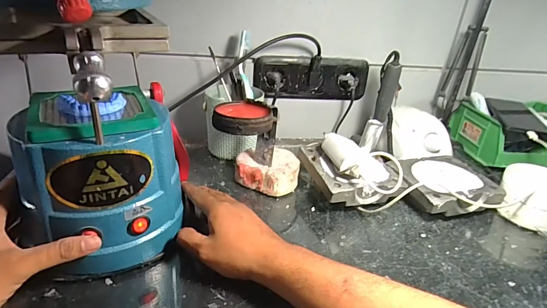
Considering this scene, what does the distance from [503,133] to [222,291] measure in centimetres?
54.4

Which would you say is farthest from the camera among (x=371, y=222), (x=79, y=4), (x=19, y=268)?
(x=371, y=222)

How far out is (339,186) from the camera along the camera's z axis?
46.6 centimetres

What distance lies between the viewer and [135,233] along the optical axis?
1.151 ft

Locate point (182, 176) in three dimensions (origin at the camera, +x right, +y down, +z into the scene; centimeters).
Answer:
(-12.6, 3.1, 48.2)

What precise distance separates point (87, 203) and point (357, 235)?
12.29 inches

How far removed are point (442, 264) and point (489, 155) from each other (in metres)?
0.323

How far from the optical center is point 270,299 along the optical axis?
13.69 inches

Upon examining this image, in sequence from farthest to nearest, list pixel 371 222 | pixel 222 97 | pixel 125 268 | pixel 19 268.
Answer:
pixel 222 97 > pixel 371 222 > pixel 125 268 > pixel 19 268

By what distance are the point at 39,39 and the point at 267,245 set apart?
0.259m

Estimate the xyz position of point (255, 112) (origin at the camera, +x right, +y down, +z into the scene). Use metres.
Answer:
(-0.023, -0.054, 0.445)

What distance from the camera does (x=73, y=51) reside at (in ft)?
0.781

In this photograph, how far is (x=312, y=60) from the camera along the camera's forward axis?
0.636 meters

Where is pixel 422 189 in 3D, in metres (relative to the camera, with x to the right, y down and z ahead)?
(0.207, 0.050, 0.483)

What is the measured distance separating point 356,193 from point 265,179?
0.422ft

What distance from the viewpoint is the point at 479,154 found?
65.8cm

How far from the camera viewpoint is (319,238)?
43.6 cm

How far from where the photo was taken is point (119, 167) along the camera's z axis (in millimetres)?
322

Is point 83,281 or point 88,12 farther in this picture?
point 83,281

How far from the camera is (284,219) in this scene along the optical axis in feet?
1.521

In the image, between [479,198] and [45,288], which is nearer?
[45,288]

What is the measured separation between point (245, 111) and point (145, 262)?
212mm

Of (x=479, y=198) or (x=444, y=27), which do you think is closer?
(x=479, y=198)
